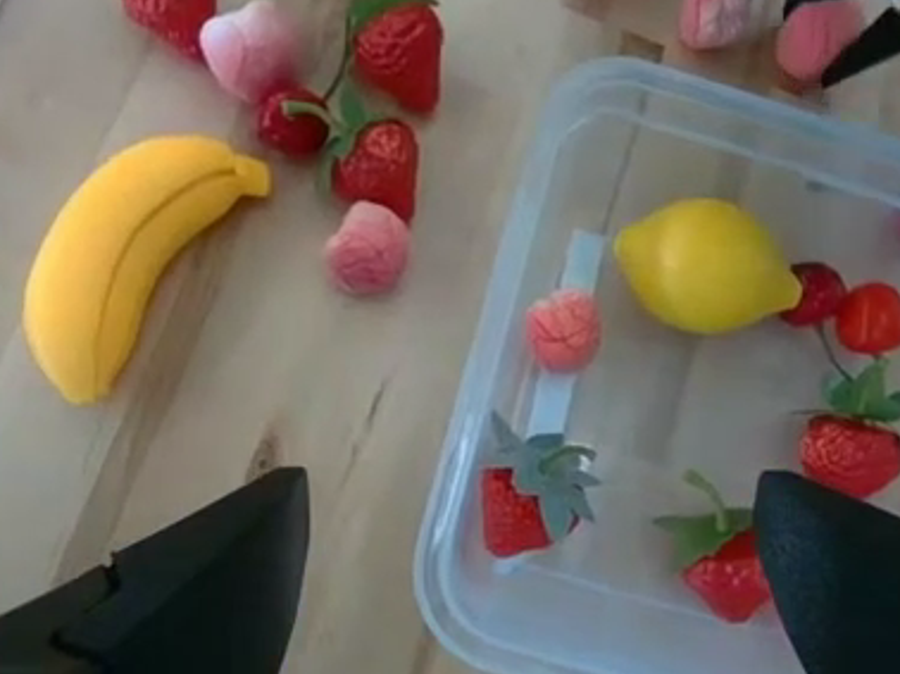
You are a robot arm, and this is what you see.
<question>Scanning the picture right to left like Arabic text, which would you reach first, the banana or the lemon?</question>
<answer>the lemon</answer>
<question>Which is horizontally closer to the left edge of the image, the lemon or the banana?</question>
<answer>the banana</answer>
